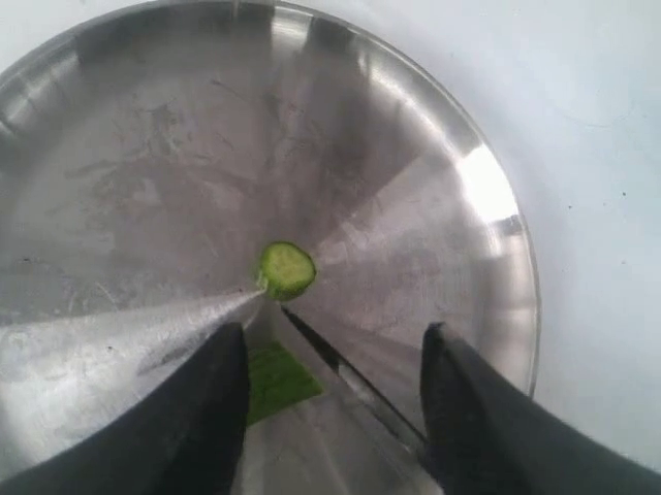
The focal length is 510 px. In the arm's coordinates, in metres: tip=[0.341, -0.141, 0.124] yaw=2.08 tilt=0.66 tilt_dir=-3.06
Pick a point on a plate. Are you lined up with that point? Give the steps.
Plate: at (124, 156)
Going straight down, the gripper lands at: (262, 353)
Error right in the image ≈ -0.059 m
Error up in the image ≈ 0.079 m
Image right, in the arm's axes = (cos(yaw), sin(yaw)) = (cos(2.08), sin(2.08)) = (-0.487, 0.873)
Image up, in the arm's axes = (-sin(yaw), cos(yaw)) = (-0.873, -0.487)
Move = error right × image right + error up × image up = -0.059 × (-0.487, 0.873) + 0.079 × (-0.873, -0.487) = (-0.040, -0.090) m
New position = tip + move = (0.341, -0.141) + (-0.040, -0.090) = (0.301, -0.231) m
Length of the move = √((-0.040)² + (-0.090)²) = 0.098 m
Lined up (within 0.02 m)? 0.098 ≥ 0.02, so no
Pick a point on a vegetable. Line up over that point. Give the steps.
Vegetable: at (286, 269)
Going straight down, the gripper lands at: (262, 353)
Error right in the image ≈ 0.007 m
Error up in the image ≈ 0.033 m
Image right, in the arm's axes = (cos(yaw), sin(yaw)) = (cos(2.08), sin(2.08)) = (-0.487, 0.873)
Image up, in the arm's axes = (-sin(yaw), cos(yaw)) = (-0.873, -0.487)
Move = error right × image right + error up × image up = 0.007 × (-0.487, 0.873) + 0.033 × (-0.873, -0.487) = (-0.032, -0.010) m
New position = tip + move = (0.341, -0.141) + (-0.032, -0.010) = (0.309, -0.151) m
Length of the move = √((-0.032)² + (-0.010)²) = 0.034 m
Lined up before the move (within 0.02 m)? 0.034 ≥ 0.02, so no
